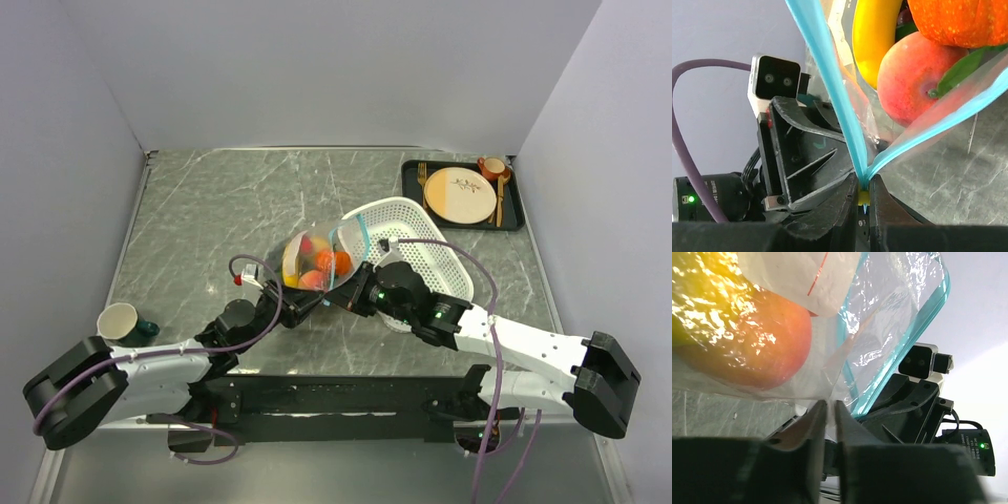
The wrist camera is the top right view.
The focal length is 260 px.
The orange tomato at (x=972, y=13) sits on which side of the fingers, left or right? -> Right, as far as I can tell.
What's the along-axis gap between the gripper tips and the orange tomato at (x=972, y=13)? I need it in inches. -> Roughly 2.4in.
